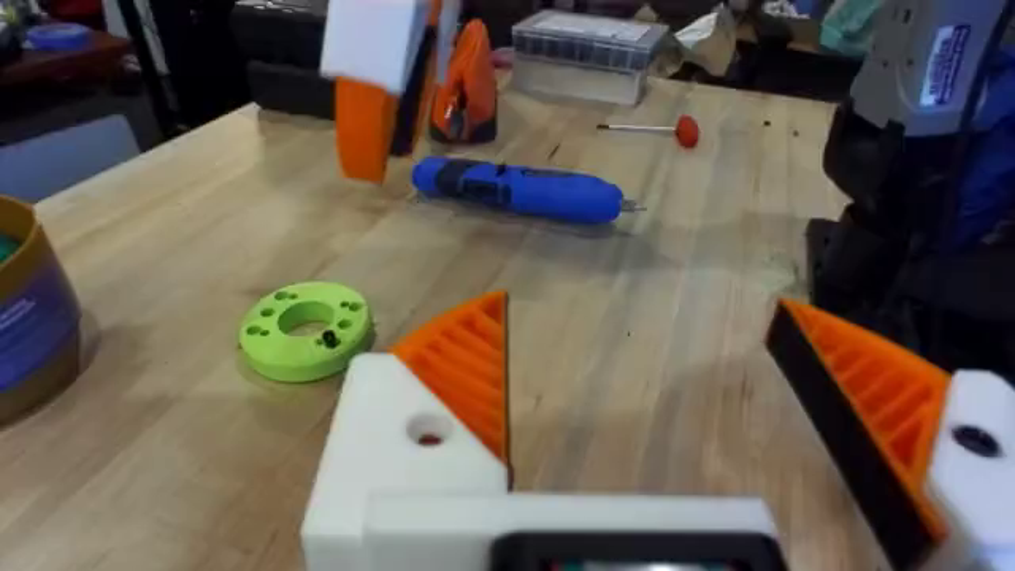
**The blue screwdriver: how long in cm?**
Approx. 23 cm

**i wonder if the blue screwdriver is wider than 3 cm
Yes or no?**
Yes

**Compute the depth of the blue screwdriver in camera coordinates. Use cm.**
Approx. 53 cm

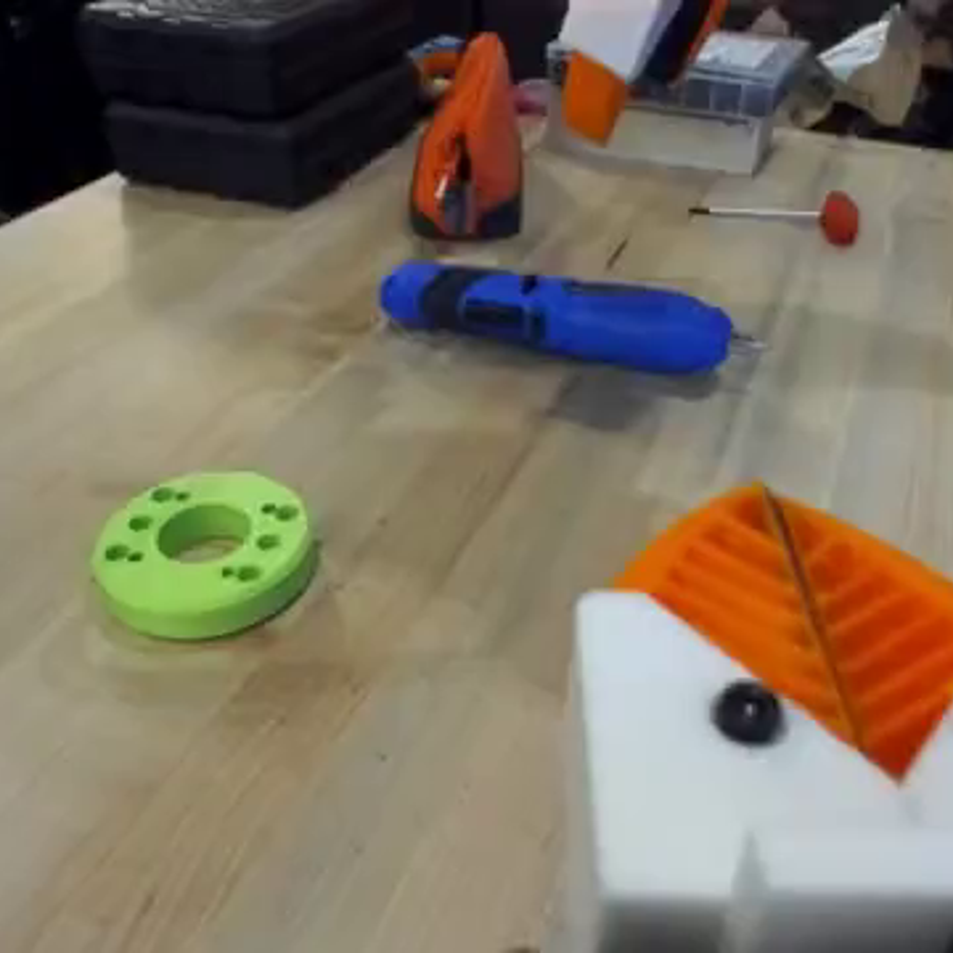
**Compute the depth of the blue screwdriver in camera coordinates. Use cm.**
Approx. 53 cm

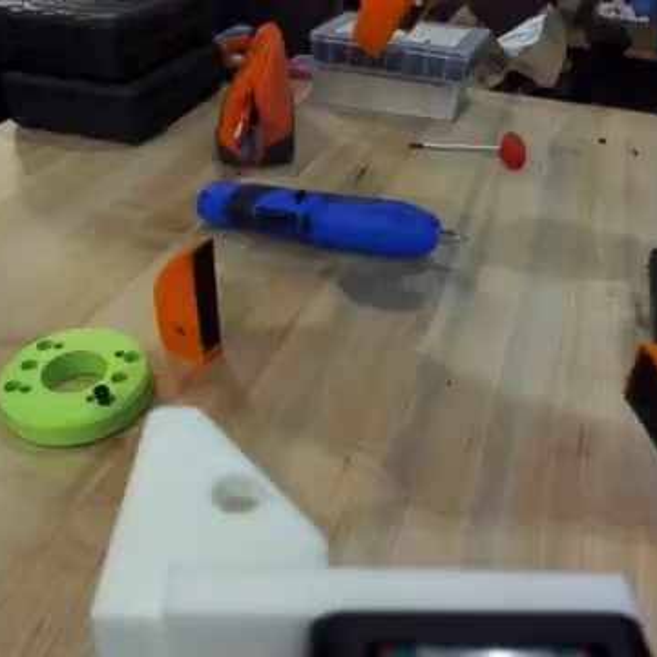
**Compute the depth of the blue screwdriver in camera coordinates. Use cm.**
Approx. 53 cm

